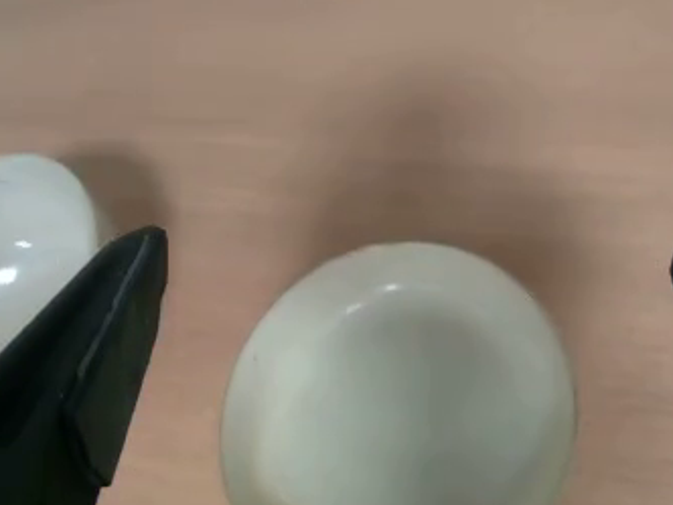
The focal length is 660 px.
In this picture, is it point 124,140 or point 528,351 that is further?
point 124,140

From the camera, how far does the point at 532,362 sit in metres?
0.290

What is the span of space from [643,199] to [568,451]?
13.3cm

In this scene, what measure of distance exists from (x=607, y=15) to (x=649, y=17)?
0.023 metres

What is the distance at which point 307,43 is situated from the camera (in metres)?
0.445

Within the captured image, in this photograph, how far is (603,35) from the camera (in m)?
0.363

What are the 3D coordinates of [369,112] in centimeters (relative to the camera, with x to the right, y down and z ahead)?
(2.1, -8.6, 40.5)

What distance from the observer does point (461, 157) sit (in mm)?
367

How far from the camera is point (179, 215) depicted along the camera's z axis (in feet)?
1.420

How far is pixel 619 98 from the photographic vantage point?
344 millimetres

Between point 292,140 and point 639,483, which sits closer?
point 639,483

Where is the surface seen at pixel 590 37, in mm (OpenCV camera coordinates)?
(144, -122, 366)

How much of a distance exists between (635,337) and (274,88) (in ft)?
0.903

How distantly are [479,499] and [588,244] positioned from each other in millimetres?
133

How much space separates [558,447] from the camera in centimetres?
26.8

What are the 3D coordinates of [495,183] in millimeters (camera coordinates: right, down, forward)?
(86, -37, 352)

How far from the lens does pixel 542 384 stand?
28.5 cm

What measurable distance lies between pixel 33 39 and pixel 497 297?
0.461 m

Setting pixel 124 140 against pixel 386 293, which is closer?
pixel 386 293

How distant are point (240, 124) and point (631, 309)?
0.890 ft

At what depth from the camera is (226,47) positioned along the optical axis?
47.2 cm
